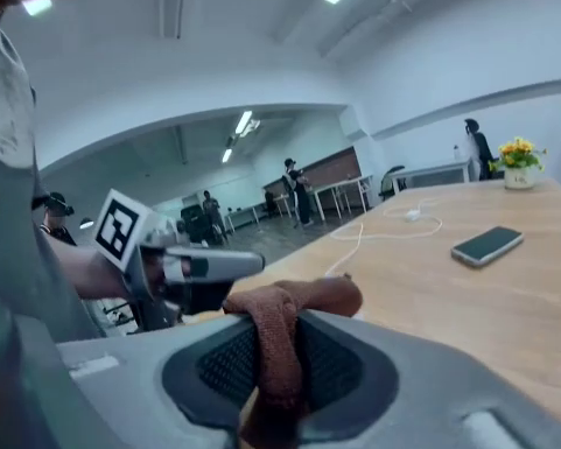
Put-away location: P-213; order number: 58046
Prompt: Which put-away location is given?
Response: The put-away location is P-213.

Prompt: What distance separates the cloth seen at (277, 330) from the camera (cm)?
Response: 9 centimetres.

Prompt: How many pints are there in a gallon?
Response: There are 8 pints in a gallon.

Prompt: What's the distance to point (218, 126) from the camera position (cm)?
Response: 430 centimetres.

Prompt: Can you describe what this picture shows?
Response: A gripper's view of a large room with a light wooden table, a brown cloth held in the jaws, a second gripper with a black-and-white marker, and several people in the background.

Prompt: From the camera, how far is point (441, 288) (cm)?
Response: 20 centimetres.

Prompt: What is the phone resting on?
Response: The phone is on the wooden table.

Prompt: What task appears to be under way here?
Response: Someone seems to be handling a brown cloth at a table with a pair of grippers.

